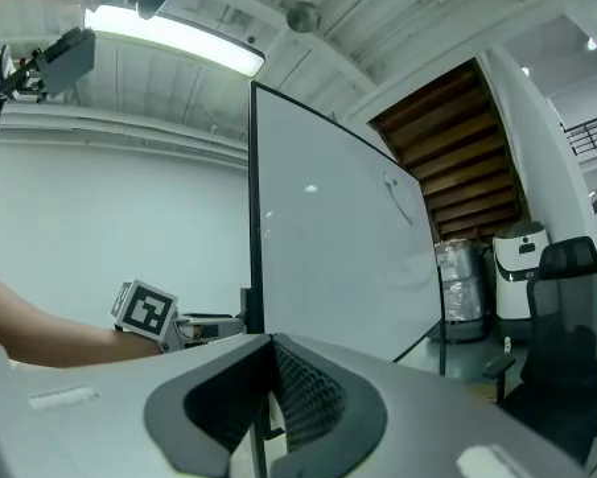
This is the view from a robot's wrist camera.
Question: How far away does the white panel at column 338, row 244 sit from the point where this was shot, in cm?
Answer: 52.3 cm

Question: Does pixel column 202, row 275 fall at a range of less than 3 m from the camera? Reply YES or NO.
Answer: YES

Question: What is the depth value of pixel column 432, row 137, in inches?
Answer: 73.1 in

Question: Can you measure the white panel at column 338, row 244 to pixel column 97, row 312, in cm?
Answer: 193.9 cm

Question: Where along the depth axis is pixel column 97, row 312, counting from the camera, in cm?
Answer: 110.7 cm

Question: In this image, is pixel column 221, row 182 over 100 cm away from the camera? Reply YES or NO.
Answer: YES

